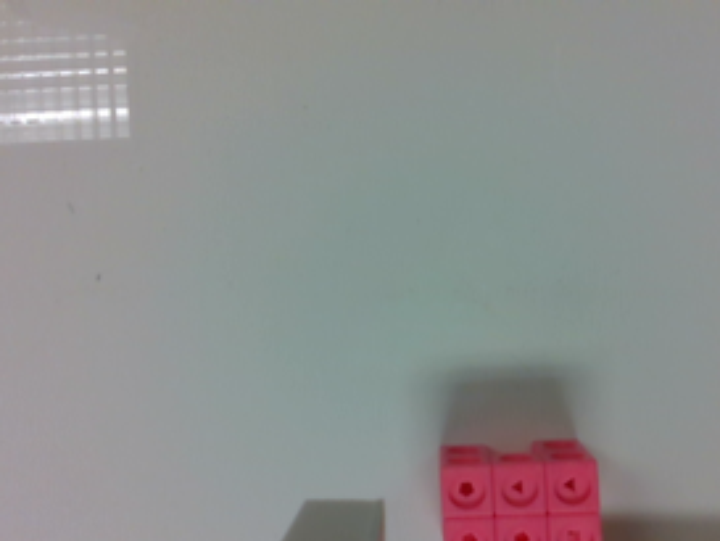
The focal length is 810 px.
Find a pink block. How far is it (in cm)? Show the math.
Pixel: (465, 465)
Endpoints: (441, 481), (491, 481)
Span in pixels = 491 − 441 = 50 px
Physical span ≈ 1.9 cm
Distance from the camera = focal length × physical span / span in pixels = 810 × 1.9 / 50 = 30.8 cm
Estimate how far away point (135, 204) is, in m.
0.33
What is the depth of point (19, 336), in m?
0.34
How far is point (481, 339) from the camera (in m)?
0.34
